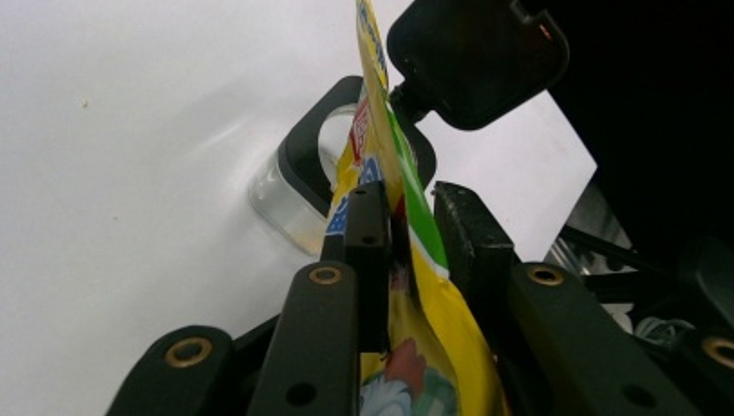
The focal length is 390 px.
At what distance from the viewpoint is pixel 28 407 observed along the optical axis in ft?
0.592

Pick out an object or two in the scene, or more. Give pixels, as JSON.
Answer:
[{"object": "snack bag", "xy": [413, 292]}]

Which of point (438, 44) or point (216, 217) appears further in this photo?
point (216, 217)

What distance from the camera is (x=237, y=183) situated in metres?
0.250

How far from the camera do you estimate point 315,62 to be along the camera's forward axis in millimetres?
298

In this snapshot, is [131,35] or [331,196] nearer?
[331,196]

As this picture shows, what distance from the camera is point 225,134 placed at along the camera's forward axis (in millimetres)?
253

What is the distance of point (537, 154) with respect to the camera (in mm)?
405

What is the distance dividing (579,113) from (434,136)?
1.061 m

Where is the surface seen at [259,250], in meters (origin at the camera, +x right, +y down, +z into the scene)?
(-0.068, 0.027, 0.247)

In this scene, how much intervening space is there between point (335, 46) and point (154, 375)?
0.299m

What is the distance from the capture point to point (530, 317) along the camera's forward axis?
0.064 m

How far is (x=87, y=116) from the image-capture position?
0.218 metres

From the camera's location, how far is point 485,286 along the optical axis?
79 mm

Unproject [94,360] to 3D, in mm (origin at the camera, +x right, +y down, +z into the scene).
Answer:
(-136, 76, 196)

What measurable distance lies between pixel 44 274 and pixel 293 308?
0.645 feet

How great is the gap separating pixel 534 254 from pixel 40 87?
385mm
